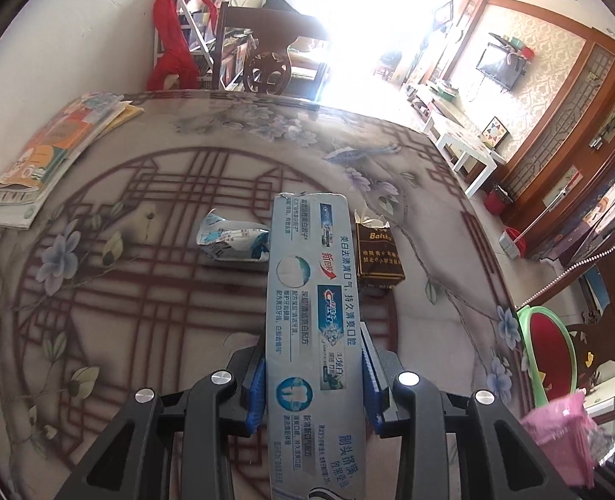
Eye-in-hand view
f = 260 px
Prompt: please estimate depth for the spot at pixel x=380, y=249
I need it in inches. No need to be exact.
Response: Its depth is about 10in.

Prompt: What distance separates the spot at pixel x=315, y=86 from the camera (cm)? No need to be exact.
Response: Estimated at 75cm.

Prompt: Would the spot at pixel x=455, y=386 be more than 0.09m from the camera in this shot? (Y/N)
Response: Y

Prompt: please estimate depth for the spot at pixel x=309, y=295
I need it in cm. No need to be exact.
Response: Roughly 10cm.

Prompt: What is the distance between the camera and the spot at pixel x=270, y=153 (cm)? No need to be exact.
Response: About 35cm from the camera.

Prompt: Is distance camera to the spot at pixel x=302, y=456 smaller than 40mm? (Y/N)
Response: N

